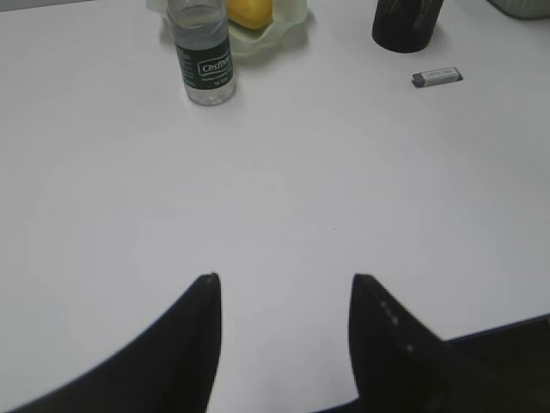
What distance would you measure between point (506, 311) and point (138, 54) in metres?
0.498

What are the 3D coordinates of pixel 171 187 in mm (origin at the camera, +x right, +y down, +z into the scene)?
(-104, -4, 423)

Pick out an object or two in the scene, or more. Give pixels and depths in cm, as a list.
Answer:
- bottle [205,61]: 44.3 cm
- eraser [436,77]: 50.8 cm

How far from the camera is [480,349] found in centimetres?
33.5

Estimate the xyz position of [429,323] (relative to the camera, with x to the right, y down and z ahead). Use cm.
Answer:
(12.4, 10.7, 34.3)

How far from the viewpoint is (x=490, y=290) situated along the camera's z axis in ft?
1.180

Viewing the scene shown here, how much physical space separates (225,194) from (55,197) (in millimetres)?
165

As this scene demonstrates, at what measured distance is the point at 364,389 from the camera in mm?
103

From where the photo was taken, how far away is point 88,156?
44.7 cm

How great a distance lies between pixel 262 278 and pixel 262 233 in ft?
0.146

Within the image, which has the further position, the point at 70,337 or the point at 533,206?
the point at 533,206

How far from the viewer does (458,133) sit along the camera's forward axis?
18.36 inches

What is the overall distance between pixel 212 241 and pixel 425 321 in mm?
193

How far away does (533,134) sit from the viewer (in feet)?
1.528

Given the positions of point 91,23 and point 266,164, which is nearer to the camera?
point 266,164

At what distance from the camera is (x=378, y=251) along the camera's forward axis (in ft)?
1.248

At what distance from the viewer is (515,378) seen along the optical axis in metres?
0.325

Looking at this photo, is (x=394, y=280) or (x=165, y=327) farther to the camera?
(x=394, y=280)
